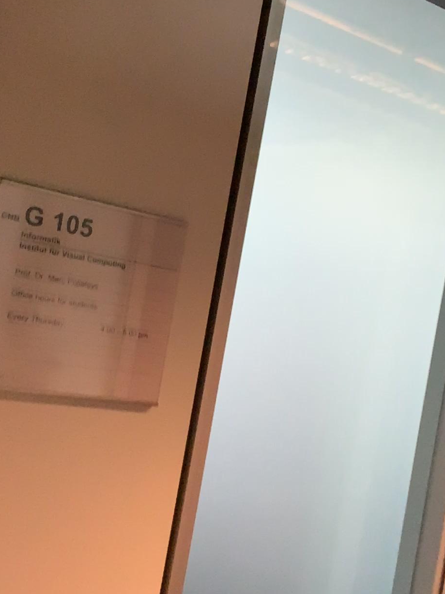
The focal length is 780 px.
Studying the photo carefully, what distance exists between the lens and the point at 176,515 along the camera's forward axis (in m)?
0.90

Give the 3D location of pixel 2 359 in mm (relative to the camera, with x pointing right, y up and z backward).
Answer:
(-226, -64, -801)

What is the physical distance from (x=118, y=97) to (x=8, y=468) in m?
0.41

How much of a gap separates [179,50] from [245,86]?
0.09 m

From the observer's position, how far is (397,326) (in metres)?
1.20

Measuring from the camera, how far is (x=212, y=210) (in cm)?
91

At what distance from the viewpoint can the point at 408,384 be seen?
1191 mm

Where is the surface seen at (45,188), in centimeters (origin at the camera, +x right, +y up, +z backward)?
(-18, 11, -82)

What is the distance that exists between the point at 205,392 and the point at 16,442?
0.23 m

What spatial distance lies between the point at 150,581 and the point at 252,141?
1.76ft

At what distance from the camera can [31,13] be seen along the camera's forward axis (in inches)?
31.5

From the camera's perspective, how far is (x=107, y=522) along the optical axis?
2.86ft

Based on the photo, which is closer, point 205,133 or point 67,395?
point 67,395

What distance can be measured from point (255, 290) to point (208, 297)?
1.57m

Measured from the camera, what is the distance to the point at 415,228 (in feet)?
4.01

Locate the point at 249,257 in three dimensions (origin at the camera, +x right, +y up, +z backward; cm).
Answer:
(8, 12, -245)

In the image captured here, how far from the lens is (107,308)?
85 cm

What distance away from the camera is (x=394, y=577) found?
1.20 metres

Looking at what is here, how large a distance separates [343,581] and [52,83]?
82 cm
